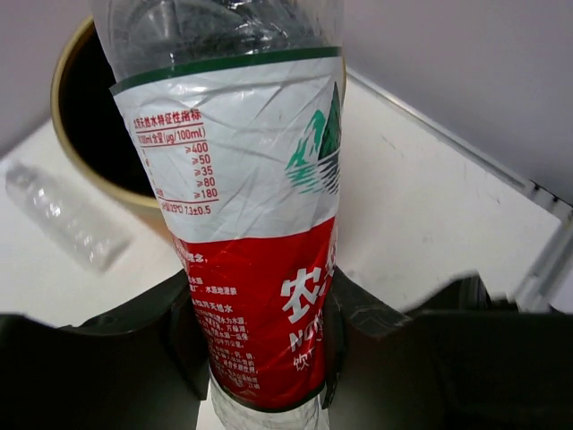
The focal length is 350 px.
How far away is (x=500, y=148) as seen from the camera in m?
0.529

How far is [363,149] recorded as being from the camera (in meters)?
0.531

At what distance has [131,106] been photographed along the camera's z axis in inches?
2.96

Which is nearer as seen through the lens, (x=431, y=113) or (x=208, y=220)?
(x=208, y=220)

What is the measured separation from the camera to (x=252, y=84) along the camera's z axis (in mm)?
69

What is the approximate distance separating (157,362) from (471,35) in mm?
525

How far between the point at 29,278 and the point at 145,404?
1.732ft

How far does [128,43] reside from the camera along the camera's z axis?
3.01 inches

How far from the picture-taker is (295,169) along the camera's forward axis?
78 millimetres

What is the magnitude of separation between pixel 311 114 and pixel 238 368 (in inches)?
2.73

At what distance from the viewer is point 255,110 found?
7.1 centimetres

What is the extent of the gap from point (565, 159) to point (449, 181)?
14.9 cm

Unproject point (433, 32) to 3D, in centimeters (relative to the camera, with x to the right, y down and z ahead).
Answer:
(20.8, -25.0, 46.9)

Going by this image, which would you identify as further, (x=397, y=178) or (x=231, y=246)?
(x=397, y=178)

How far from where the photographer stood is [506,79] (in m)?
0.449

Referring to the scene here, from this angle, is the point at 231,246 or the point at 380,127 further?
the point at 380,127

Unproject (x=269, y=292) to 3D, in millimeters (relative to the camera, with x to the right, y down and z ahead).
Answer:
(-2, 18, 86)

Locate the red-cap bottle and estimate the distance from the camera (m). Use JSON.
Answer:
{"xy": [260, 269], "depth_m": 0.083}
